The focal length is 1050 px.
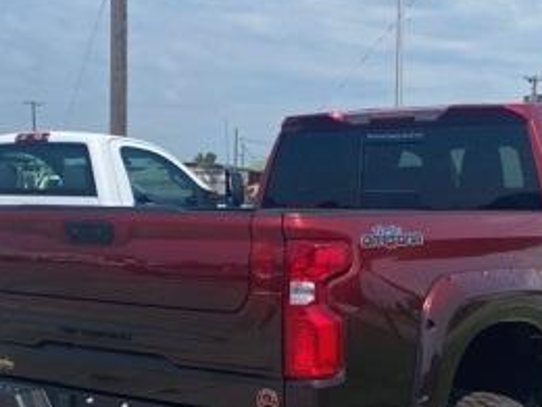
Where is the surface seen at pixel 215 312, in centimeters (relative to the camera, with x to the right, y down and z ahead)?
(-18, 35, 338)

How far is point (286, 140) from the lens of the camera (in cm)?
565

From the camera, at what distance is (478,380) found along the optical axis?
14.1ft

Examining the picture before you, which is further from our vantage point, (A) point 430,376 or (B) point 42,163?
(B) point 42,163

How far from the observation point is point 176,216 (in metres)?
3.51

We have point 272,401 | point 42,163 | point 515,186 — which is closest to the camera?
point 272,401

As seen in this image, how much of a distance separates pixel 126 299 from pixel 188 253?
35cm

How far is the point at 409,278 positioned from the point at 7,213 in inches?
64.1

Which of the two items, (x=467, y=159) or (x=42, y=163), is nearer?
(x=467, y=159)

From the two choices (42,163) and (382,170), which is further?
(42,163)

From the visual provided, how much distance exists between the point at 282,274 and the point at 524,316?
1.24 m

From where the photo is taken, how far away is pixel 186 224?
11.3ft

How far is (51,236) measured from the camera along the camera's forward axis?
3923 millimetres

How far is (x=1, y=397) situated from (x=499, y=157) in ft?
8.02

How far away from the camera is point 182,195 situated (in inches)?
414

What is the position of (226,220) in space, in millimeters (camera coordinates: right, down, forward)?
(-141, 55, 3343)

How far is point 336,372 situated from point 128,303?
0.83 metres

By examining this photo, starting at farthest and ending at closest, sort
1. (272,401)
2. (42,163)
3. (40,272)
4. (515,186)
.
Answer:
(42,163) > (515,186) > (40,272) > (272,401)

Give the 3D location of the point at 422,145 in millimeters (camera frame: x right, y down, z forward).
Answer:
(731, -280, 5085)

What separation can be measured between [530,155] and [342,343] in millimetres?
1903

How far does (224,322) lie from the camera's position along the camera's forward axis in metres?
3.36

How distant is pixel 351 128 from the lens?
5350 millimetres

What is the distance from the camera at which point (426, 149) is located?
507cm
